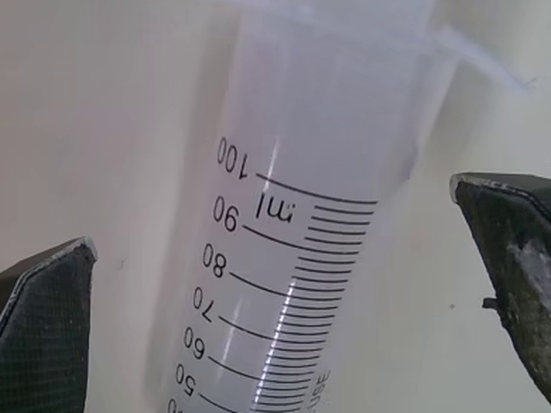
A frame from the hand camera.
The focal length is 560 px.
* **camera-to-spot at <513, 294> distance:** 87 millimeters
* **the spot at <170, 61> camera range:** 114 millimeters
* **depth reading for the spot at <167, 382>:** 112 millimeters
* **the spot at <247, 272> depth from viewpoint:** 97 millimeters
